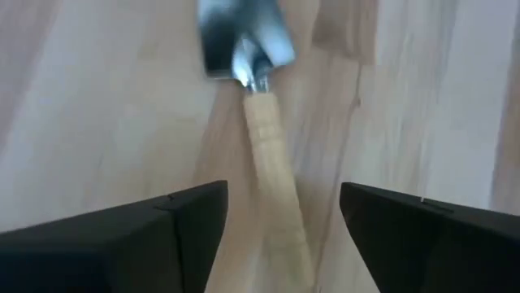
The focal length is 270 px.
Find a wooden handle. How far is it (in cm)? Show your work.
Location: (286, 239)
Endpoints: (262, 196), (295, 189)
Size in the image = √((295 − 262)² + (196 − 189)²) = 34 px
Physical size ≈ 1.7 cm
Distance = focal length × physical size / size in the image = 270 × 1.7 / 34 = 13.5 cm
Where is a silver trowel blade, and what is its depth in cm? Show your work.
Location: (246, 40)
Endpoints: (201, 41), (290, 41)
Size in the image = 290 − 201 = 89 px
Physical size ≈ 4.7 cm
Distance = focal length × physical size / size in the image = 270 × 4.7 / 89 = 14.3 cm
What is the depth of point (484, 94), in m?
0.163
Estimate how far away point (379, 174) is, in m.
0.149
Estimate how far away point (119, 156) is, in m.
0.130
